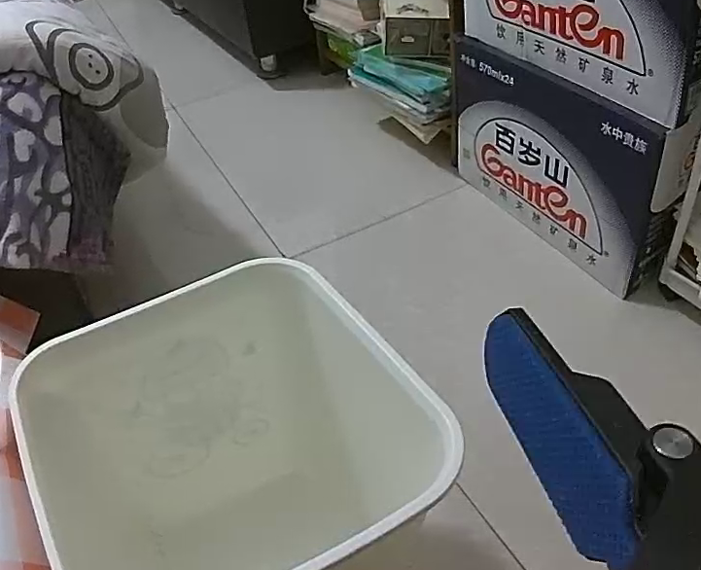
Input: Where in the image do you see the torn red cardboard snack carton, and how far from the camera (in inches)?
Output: No torn red cardboard snack carton in this image.
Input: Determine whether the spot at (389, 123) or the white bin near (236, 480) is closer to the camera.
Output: The white bin near (236, 480).
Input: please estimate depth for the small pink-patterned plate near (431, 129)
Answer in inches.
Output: Not in the image.
